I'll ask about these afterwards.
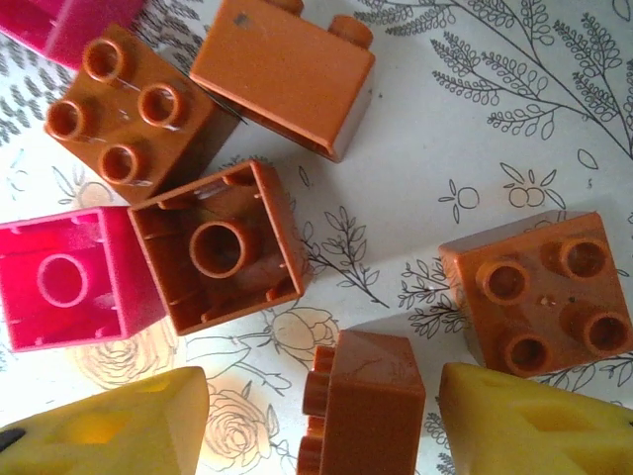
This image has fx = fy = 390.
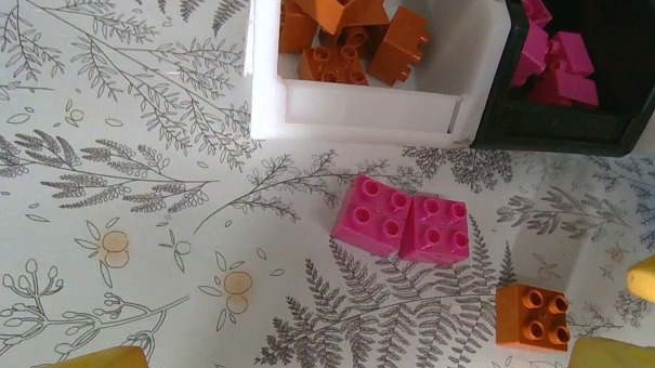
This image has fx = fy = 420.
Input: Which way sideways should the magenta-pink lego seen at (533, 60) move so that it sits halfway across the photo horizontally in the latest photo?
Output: Left
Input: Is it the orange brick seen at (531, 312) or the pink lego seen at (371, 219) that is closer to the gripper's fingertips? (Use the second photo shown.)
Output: The pink lego
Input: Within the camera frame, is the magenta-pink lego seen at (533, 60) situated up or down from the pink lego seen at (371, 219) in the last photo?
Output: Up
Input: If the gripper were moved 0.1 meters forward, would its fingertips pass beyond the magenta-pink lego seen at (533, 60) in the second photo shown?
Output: No
